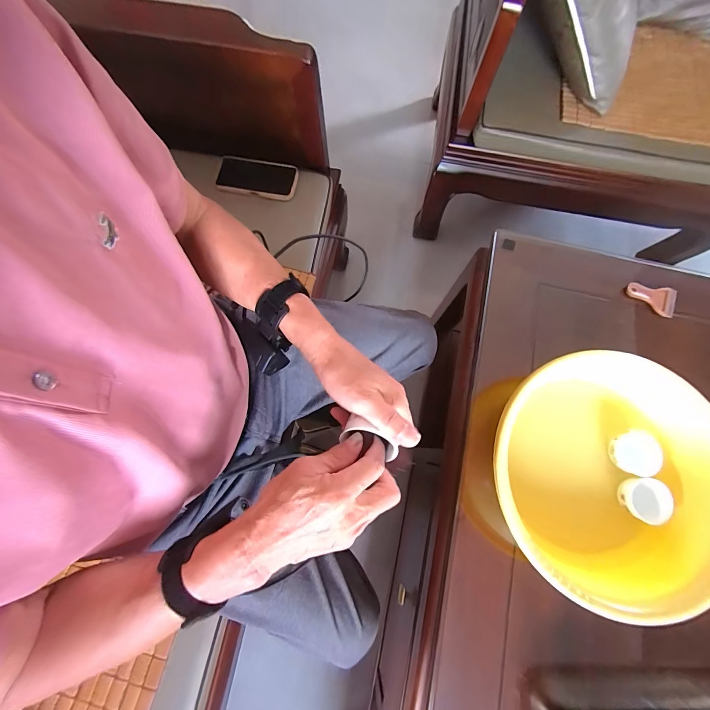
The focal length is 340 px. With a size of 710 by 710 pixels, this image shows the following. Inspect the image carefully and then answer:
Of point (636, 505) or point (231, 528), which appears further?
point (636, 505)

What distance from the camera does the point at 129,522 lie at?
0.32 m

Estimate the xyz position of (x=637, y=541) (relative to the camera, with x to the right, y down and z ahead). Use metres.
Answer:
(0.356, 0.235, 0.424)

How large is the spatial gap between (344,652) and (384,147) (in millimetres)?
1552

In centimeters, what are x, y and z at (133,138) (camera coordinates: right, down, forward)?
(-17.3, -16.9, 26.3)

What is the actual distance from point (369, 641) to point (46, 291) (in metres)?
0.59

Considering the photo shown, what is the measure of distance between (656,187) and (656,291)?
49.0cm

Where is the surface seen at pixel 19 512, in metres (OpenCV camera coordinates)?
(-0.192, 0.090, 0.193)

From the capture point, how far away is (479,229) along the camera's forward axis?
3.470 ft

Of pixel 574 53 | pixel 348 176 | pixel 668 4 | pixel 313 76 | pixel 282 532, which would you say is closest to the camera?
pixel 282 532

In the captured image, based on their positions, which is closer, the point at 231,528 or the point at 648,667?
the point at 231,528

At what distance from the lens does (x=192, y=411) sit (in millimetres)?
319

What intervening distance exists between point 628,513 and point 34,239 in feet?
2.14

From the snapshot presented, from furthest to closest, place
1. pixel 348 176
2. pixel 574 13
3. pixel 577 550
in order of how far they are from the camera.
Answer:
pixel 348 176, pixel 574 13, pixel 577 550

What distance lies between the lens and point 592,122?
787 mm

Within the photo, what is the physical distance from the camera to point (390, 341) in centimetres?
60.7

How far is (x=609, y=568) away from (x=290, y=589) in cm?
41.4

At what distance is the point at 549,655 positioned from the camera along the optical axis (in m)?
0.47

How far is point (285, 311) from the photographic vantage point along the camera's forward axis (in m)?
0.35

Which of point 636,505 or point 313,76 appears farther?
point 313,76

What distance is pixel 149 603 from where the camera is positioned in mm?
279

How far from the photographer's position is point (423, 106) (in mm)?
1221

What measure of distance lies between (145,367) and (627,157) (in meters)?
1.06
